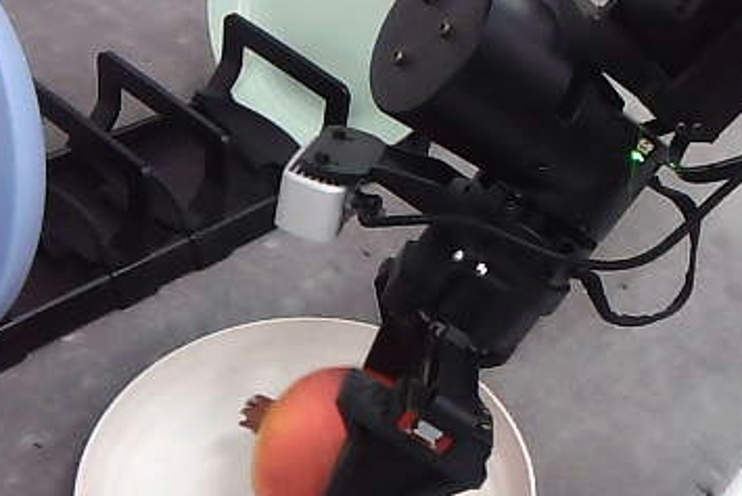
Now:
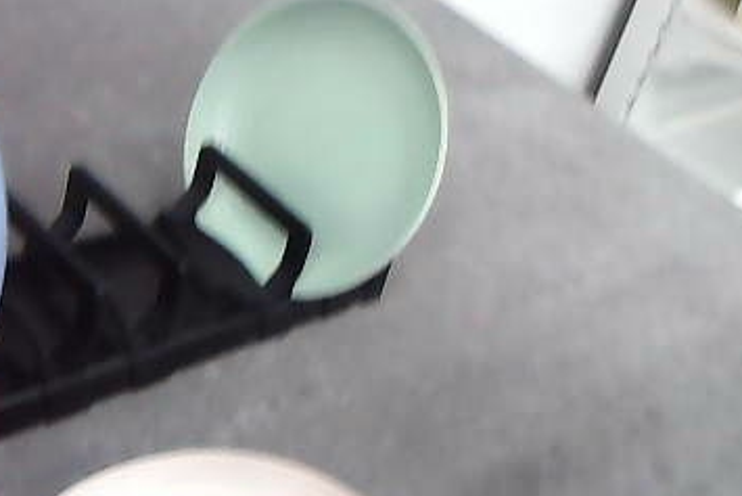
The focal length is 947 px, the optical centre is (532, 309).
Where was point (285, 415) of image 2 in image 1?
[350, 278]
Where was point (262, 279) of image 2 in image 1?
[306, 146]
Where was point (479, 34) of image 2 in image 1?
out of view
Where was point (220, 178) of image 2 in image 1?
[249, 50]
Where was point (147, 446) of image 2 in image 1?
[220, 321]
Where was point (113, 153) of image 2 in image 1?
[141, 41]
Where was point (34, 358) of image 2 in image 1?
[95, 247]
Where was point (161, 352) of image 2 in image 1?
[219, 229]
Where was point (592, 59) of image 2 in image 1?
out of view
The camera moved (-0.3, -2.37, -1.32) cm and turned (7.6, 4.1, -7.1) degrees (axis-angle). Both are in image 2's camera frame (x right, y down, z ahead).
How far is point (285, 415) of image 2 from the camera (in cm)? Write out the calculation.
Same point in image 1: (350, 278)
Lens distortion: small
Without the rotation = (350, 278) rotated by (-7.6, -4.1, 7.1) degrees = (276, 377)
Parallax in y = 377 - 415 = -38 px
Pixels from centre = 377 - 309 = 68 px
Depth = (focal length × move down - pixels from centre × move ahead) / parallax = (947 × (-2.37) - 68 × (-1.32)) / (-38) = (-2244.39 - (-89.76)) / (-38) = -2154.63 / (-38) = 56.7 cm
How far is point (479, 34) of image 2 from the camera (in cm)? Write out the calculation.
Same point in image 1: out of view, so can't triangulate
Depth by eye ≈ 119.7 cm
